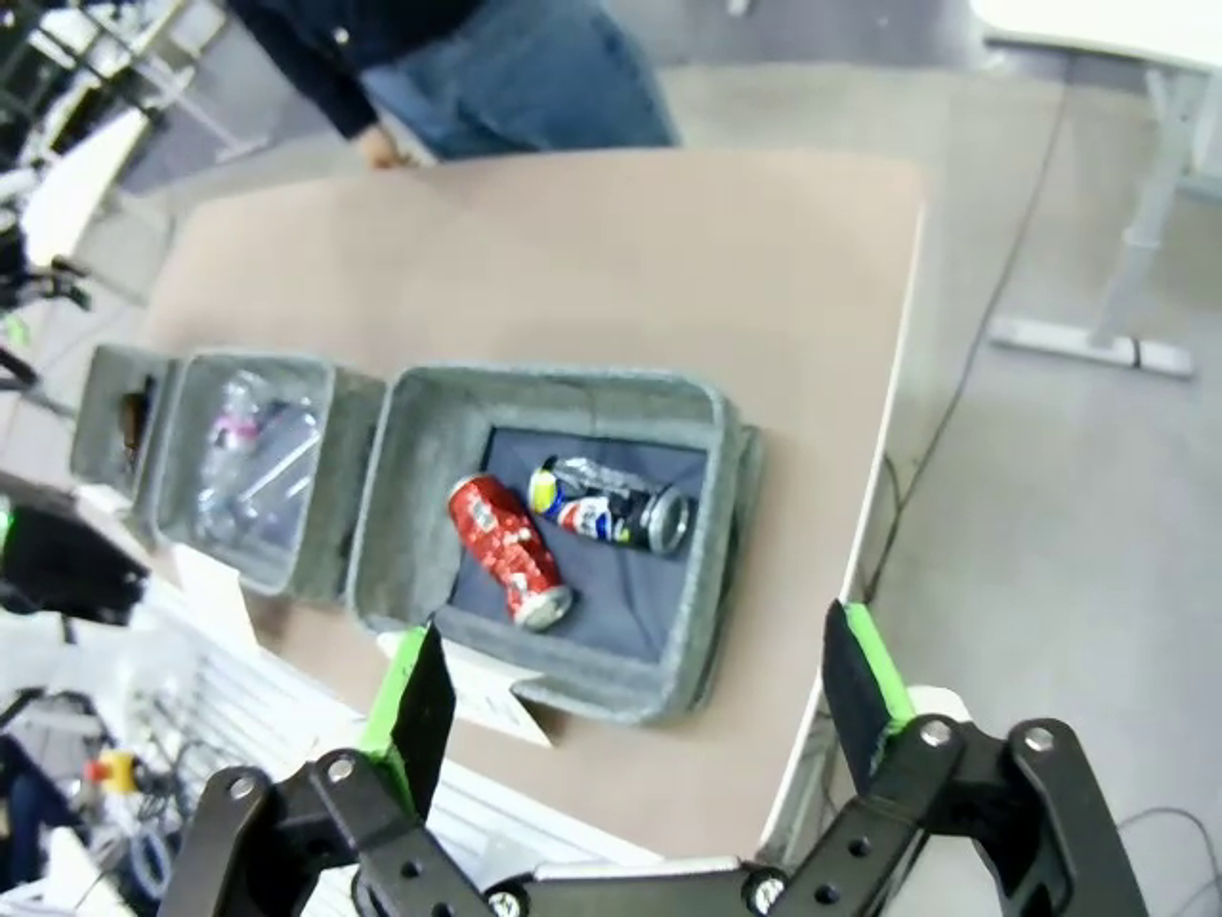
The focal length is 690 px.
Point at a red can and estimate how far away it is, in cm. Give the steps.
Location: (499, 533)
Opposite edges: (484, 566), (536, 535)
Size in the image = sqrt((536 - 484)^2 + (566 - 535)^2) = 61 px
Physical size: about 4.8 cm
Distance from the camera = focal length * physical size / size in the image = 690 * 4.8 / 61 = 54.3 cm
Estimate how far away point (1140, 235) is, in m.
0.732
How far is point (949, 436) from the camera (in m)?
1.144
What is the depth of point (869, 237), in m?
0.514
